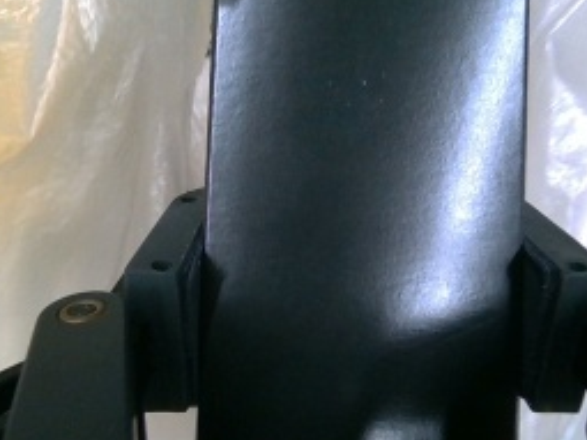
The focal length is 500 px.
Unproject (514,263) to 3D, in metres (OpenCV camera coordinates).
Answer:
(0.039, 0.008, 0.086)

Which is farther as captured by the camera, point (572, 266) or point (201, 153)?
point (201, 153)

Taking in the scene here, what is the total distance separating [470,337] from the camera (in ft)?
0.278

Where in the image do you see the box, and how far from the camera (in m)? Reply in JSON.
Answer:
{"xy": [364, 180], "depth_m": 0.088}

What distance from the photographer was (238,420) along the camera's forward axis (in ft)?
0.281

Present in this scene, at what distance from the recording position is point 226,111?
9.0cm

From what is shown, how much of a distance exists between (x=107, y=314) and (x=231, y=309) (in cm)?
2.2

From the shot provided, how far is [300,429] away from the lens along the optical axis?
8.5 cm

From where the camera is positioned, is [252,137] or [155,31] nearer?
[252,137]

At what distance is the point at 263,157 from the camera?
0.293 feet

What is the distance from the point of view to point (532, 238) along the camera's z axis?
87mm

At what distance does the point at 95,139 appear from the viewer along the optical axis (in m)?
0.156

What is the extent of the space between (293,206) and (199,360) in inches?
1.24

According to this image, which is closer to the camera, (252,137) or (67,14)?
(252,137)

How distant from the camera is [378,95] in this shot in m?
0.088

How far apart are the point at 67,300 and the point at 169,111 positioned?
0.092 meters

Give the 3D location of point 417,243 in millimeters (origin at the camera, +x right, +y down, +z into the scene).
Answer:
(22, 4, 86)
